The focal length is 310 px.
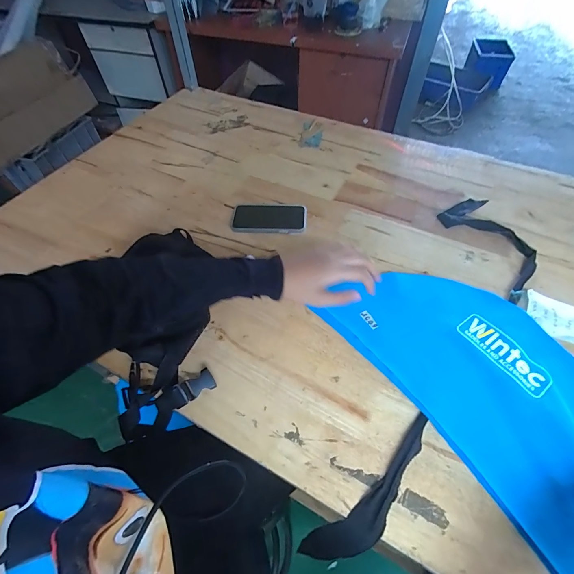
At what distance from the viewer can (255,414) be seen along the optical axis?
410 millimetres

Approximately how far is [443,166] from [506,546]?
0.677 meters

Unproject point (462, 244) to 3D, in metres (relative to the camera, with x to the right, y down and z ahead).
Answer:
(0.328, -0.079, 0.577)

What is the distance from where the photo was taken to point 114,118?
1.962 metres

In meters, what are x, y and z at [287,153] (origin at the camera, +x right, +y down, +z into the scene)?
(0.001, -0.328, 0.754)

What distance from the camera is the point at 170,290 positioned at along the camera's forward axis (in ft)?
1.248

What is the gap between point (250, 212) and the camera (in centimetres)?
61.6

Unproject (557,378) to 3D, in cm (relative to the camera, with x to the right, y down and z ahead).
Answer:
(36.1, 12.2, 41.2)

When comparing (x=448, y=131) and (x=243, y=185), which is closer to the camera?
(x=243, y=185)

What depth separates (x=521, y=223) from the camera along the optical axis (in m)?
0.586

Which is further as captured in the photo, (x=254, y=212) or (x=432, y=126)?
(x=432, y=126)

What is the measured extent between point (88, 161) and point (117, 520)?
74.2 cm

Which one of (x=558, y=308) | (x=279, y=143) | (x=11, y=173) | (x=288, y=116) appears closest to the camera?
(x=558, y=308)

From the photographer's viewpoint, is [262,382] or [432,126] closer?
[262,382]

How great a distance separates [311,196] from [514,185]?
0.441m

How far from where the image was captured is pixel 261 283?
41.8cm

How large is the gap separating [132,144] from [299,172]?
44.5 cm

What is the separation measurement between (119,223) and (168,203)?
104 millimetres

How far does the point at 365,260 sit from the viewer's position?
1.372ft

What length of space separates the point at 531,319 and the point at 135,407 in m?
0.584

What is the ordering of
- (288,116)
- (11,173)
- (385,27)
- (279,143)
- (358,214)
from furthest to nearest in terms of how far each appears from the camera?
(11,173) → (385,27) → (288,116) → (279,143) → (358,214)

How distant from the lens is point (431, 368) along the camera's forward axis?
447mm

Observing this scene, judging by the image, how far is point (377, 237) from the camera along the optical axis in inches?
22.97
